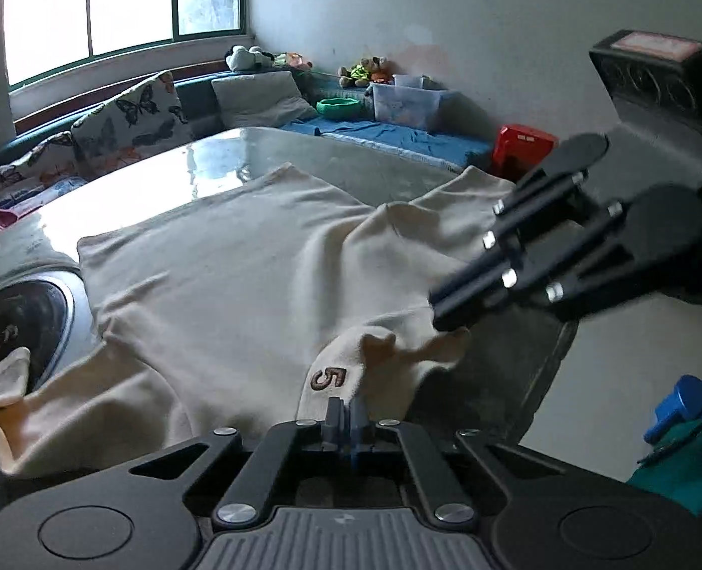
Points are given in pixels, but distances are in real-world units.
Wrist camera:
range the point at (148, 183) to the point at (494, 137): 1.896 m.
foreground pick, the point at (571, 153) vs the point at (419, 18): The point at (571, 153).
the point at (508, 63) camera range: 1.588 m.
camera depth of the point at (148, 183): 0.478 m.
